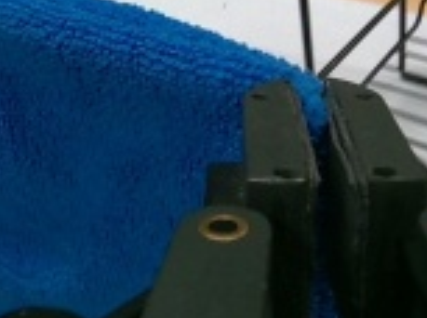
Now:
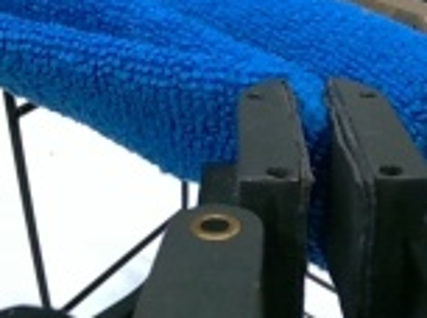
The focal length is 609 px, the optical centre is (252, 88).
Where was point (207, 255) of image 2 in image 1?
on the gripper
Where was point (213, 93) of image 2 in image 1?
moved
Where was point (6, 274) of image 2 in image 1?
hidden
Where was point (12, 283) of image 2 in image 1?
hidden
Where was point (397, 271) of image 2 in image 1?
on the gripper
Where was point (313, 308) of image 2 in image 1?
out of view
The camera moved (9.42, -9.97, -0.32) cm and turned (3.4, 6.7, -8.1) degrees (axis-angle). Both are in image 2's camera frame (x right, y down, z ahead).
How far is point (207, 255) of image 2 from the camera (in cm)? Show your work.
In image 1: it moves with the camera, so can't triangulate
Estimated depth ≈ 6.0 cm
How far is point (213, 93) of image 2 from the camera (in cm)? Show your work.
In image 1: it moved, so can't triangulate
Estimated depth ≈ 10.7 cm
